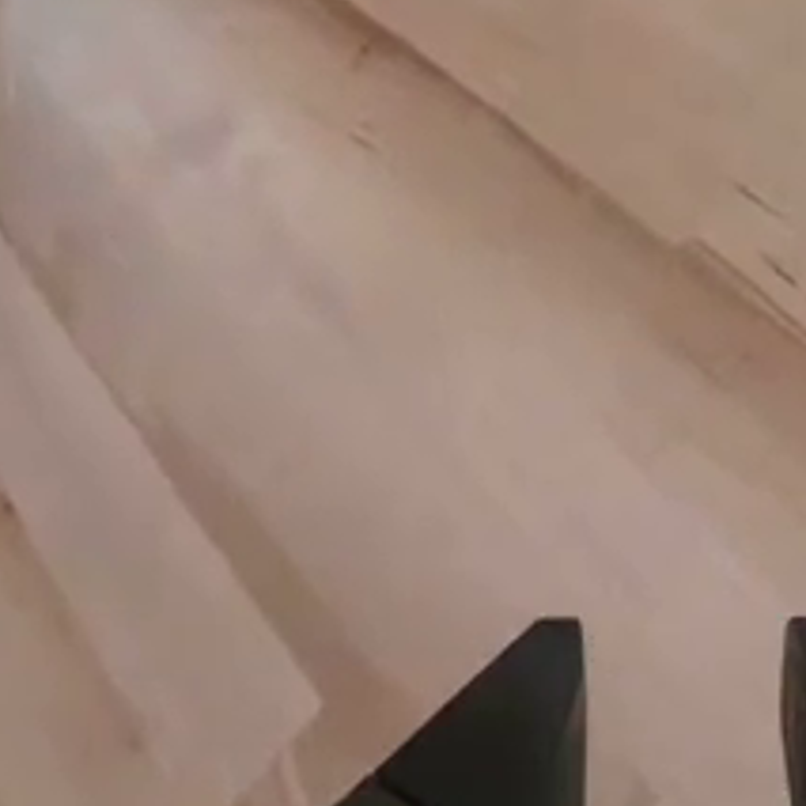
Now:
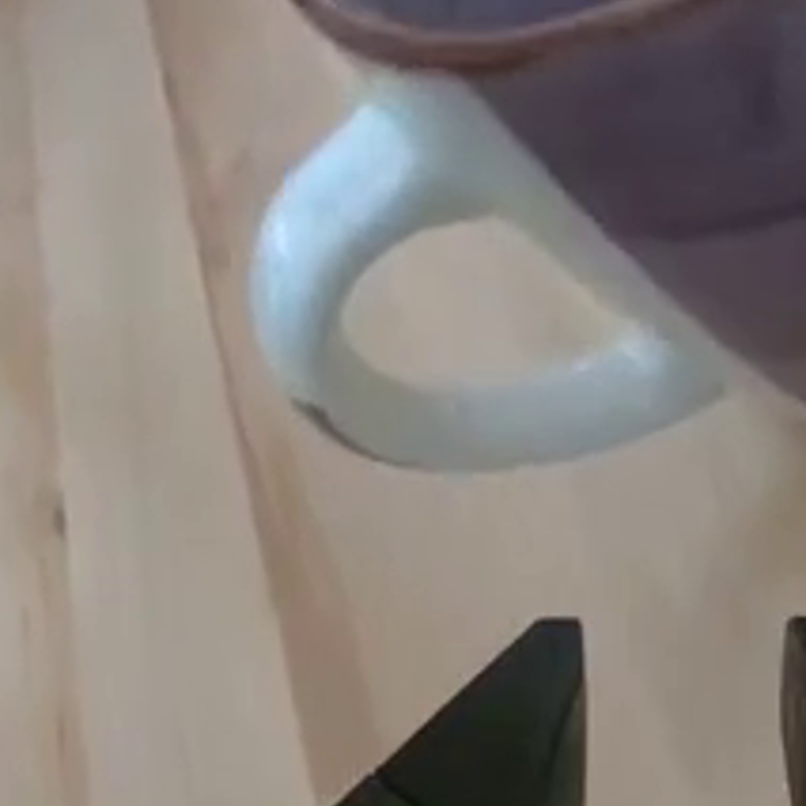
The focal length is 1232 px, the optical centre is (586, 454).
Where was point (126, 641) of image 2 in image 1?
[91, 559]
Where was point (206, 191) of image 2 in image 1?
[44, 270]
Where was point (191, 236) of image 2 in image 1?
[44, 302]
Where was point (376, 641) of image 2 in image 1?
[261, 494]
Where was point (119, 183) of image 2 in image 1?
out of view
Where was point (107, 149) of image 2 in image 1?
out of view
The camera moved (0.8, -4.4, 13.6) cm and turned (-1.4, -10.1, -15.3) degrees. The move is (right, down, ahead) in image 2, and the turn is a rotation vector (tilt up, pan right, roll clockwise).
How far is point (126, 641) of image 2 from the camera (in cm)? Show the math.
Match in image 1: (91, 559)
Lens distortion: small
With the camera's turn undone = (91, 559) rotated by (1.4, 10.1, 15.3) degrees = (321, 425)
Shift in y = 425 − 641 = -216 px
Pixels from centre = 425 − 454 = -29 px
Depth = (focal length × move down − pixels from centre × move ahead) / shift = (1232 × (-4.4) − (-29) × 13.6) / (-216) = (-5420.8 − (-394.4)) / (-216) = -5026.4 / (-216) = 23.3 cm
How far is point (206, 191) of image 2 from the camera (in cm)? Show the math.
Match in image 1: (44, 270)
Lens distortion: small
With the camera's turn undone = (44, 270) rotated by (1.4, 10.1, 15.3) degrees = (349, 148)
Shift in x = 349 − 206 = 143 px
Pixels from centre = 349 − 586 = -237 px
Depth = (focal length × move right − pixels from centre × move ahead) / shift = (1232 × 0.8 − (-237) × 13.6) / 143 = (985.6 − (-3223.2)) / 143 = 4208.8 / 143 = 29.4 cm
